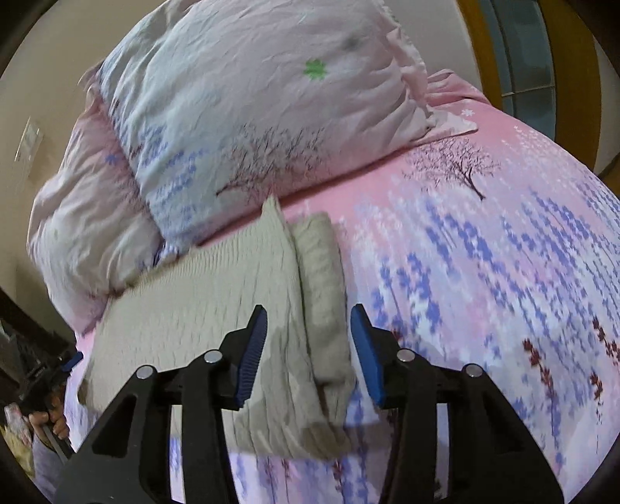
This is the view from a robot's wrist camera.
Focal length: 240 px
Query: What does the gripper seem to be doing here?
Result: It seems to be folding or handling a piece of cloth on a bed.
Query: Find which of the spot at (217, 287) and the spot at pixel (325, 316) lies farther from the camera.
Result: The spot at (217, 287)
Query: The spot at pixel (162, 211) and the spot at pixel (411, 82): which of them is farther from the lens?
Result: The spot at pixel (162, 211)
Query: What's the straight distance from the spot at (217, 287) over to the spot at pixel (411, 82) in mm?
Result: Around 342 millimeters
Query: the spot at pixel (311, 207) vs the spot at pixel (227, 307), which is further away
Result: The spot at pixel (311, 207)
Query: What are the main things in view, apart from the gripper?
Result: pillows, a folded cloth, a patterned bedsheet
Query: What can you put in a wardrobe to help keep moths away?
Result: cedar blocks or lavender
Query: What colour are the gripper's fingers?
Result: The gripper's fingers are black.
